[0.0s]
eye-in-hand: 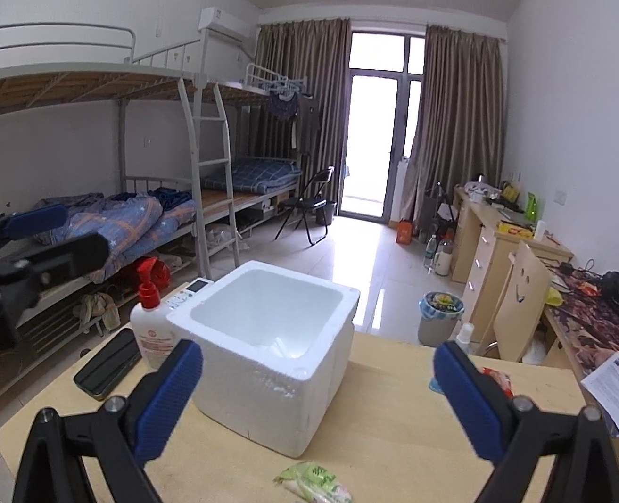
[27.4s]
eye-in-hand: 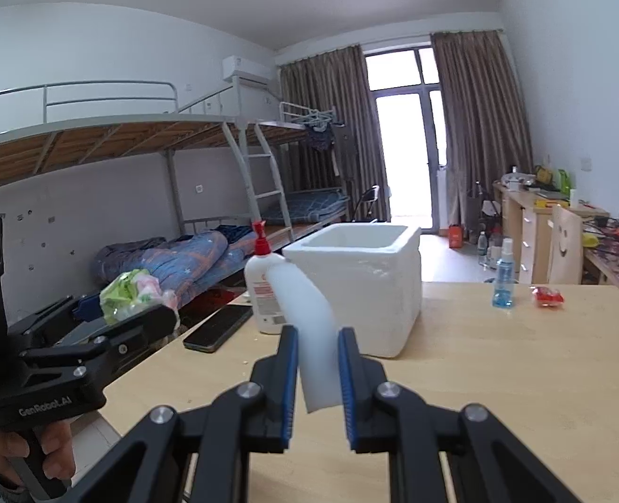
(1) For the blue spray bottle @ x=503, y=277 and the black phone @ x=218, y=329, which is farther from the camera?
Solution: the black phone
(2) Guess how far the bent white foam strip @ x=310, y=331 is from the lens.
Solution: 4.7in
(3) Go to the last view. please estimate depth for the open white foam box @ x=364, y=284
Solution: 14.3in
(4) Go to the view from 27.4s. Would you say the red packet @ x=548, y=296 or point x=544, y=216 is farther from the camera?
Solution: point x=544, y=216
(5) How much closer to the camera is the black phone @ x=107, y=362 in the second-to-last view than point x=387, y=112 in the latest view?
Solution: 122.9in
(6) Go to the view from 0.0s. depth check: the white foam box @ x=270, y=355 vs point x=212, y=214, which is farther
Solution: point x=212, y=214
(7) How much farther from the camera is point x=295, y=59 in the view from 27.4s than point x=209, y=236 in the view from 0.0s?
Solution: 54.4in
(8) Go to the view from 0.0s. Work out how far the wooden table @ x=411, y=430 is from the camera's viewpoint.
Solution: 12.9in
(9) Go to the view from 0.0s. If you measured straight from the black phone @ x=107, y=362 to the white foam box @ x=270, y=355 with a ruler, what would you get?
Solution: 13.4in
